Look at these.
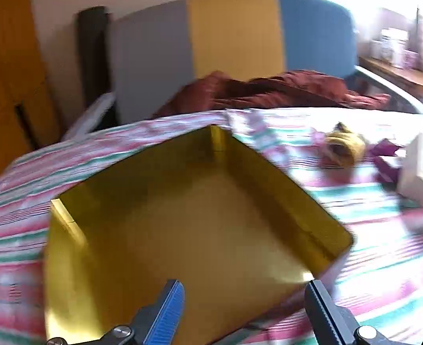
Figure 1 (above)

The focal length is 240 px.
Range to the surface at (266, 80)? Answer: Looks like 25.7 inches.
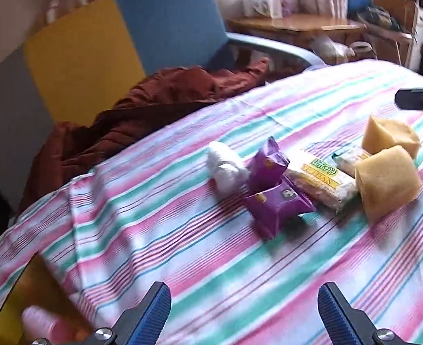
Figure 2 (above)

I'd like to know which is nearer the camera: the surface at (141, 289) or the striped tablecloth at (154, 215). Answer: Should be the surface at (141, 289).
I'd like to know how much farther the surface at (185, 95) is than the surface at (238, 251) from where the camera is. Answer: 12.1 inches behind.
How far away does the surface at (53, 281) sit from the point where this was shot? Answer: Roughly 9.9 inches from the viewpoint.
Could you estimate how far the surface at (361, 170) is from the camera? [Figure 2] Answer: That's 8.7 inches.
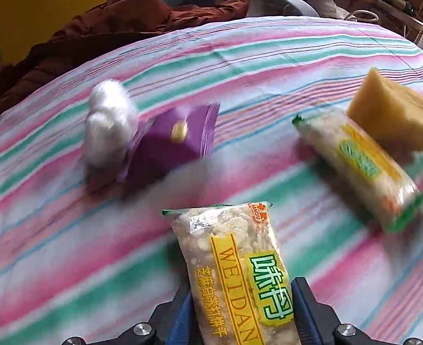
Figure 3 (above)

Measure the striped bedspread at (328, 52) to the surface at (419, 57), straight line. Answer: About 12.1 inches apart.
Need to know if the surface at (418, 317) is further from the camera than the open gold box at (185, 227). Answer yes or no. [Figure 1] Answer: no
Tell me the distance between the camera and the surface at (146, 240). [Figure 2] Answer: Close to 10.5 inches.
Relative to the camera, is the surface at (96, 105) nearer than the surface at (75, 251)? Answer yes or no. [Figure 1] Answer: no
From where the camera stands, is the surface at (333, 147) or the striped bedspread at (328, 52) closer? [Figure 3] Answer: The surface at (333, 147).
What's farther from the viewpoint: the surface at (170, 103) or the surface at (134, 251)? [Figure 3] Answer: Probably the surface at (170, 103).
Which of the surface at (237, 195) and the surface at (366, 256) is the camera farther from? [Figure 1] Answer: It would be the surface at (237, 195).
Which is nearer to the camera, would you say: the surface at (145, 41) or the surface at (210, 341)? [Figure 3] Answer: the surface at (210, 341)
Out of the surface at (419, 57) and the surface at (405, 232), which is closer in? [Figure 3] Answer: the surface at (405, 232)
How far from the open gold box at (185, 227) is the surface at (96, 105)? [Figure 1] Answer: I'd say 33.2 inches.
